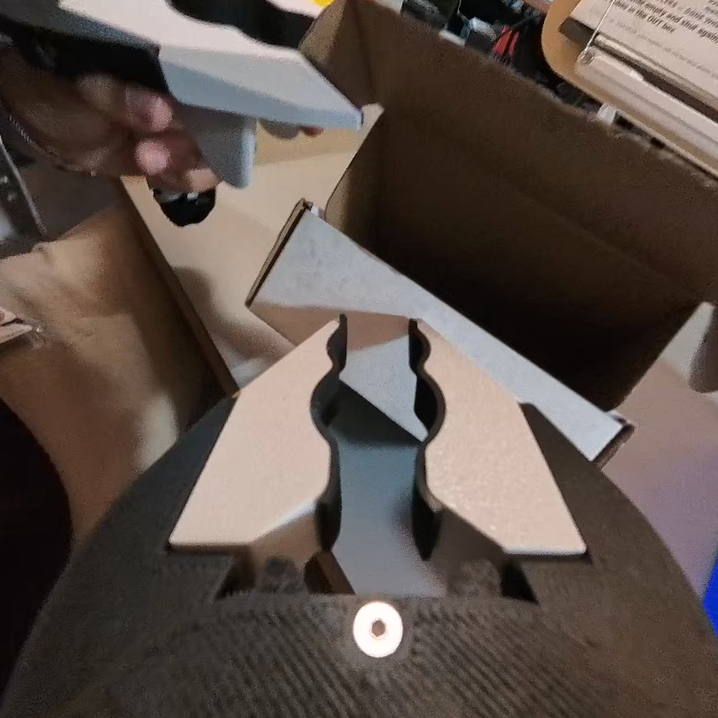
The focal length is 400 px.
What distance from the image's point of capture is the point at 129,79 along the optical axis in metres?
0.135

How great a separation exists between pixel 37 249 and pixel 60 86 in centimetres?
22.5

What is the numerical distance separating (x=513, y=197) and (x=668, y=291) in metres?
0.070

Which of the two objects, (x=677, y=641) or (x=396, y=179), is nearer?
(x=677, y=641)

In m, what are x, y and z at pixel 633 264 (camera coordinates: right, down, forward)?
(0.106, -0.036, 0.146)

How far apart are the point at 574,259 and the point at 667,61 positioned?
28.7cm

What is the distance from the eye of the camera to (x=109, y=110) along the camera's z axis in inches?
6.29

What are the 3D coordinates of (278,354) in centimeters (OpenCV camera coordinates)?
(-4.8, -0.3, 24.5)

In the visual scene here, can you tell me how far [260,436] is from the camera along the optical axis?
8.5 centimetres

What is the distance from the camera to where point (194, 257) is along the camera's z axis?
0.275 meters

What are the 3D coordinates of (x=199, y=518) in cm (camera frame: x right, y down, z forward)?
(-2.7, 2.7, 6.9)

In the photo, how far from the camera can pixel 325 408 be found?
105mm

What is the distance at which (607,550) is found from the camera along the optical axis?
0.061m

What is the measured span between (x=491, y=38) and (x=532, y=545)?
861 millimetres

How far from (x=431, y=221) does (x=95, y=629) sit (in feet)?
0.632

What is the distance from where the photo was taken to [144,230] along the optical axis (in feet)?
0.946

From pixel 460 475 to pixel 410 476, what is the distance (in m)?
0.149

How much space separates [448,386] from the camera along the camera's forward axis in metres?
0.098

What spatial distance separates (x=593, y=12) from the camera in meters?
0.331
